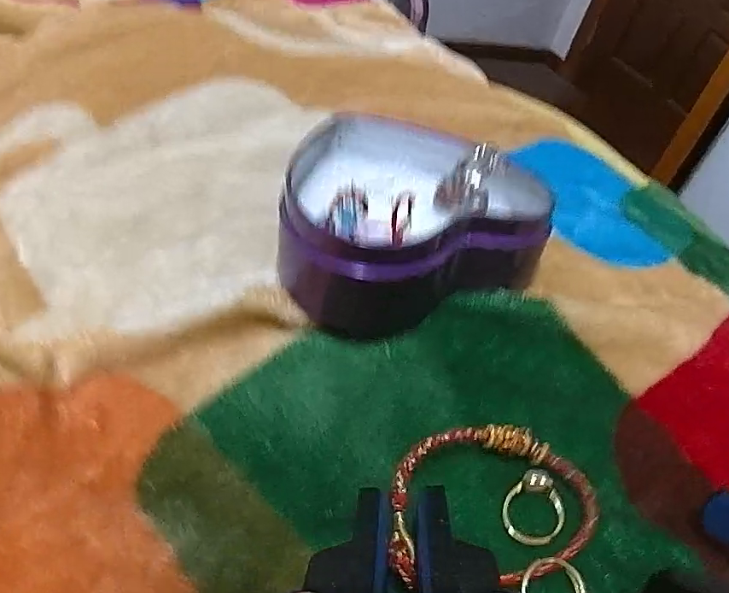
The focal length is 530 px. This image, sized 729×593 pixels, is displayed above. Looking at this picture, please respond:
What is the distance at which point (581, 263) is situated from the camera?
0.21 metres

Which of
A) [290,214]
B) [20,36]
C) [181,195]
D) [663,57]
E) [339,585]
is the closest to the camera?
[339,585]

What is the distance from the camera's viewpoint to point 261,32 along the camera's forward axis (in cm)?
30.7

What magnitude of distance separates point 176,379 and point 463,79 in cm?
27.8

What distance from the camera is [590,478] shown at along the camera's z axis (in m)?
0.14

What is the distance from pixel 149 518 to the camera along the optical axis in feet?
0.37

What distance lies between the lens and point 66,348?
154 mm

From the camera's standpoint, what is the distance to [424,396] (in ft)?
0.51

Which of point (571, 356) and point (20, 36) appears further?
point (20, 36)

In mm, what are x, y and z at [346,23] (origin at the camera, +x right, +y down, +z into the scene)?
(-28, -336, 583)

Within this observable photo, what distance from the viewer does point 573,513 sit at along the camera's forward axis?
5.27 inches

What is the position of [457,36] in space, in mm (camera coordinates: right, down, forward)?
(327, -999, 1805)

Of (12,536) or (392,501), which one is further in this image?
(392,501)

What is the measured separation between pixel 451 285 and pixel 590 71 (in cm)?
213.1

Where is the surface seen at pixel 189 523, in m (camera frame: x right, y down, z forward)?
(-0.045, 0.055, 0.117)

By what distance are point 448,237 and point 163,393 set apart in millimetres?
98

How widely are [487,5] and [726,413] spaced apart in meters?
1.96

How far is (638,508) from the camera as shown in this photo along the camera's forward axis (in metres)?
0.14

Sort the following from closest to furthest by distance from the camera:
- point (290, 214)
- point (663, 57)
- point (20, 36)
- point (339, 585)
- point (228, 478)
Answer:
point (339, 585) → point (228, 478) → point (290, 214) → point (20, 36) → point (663, 57)

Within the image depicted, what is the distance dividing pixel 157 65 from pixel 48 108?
64 mm

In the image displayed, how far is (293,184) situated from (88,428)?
0.10 metres

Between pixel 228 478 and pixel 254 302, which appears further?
pixel 254 302

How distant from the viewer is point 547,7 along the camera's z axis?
5.973ft
